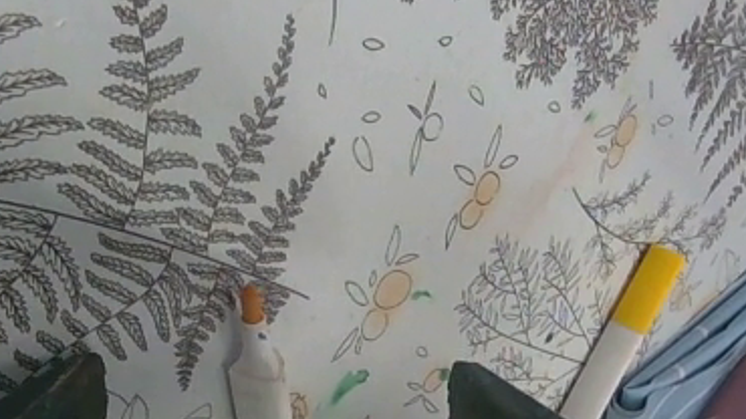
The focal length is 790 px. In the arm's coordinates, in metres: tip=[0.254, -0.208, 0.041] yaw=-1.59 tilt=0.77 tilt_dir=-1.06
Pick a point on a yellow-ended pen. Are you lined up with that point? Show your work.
Yellow-ended pen: at (662, 264)
Where the gripper would land if it went straight down: (204, 326)
Gap right in the picture ≈ 0.179 m
Gap up in the picture ≈ -0.041 m (as if seen from straight overhead; perspective puts the point's pixel above the landing spot)
Picture right, in the arm's axes = (cos(yaw), sin(yaw)) = (cos(-1.59), sin(-1.59)) = (-0.019, -1.000)
Picture up, in the arm's axes = (-sin(yaw), cos(yaw)) = (1.000, -0.019)
Move = gap right × picture right + gap up × picture up = 0.179 × (-0.019, -1.000) + (-0.041) × (1.000, -0.019) = (-0.044, -0.178) m
New position = tip + move = (0.254, -0.208) + (-0.044, -0.178) = (0.210, -0.386) m
Distance to move = √((-0.044)² + (-0.178)²) = 0.183 m
Lined up (within 0.02 m)? 0.183 ≥ 0.02, so no
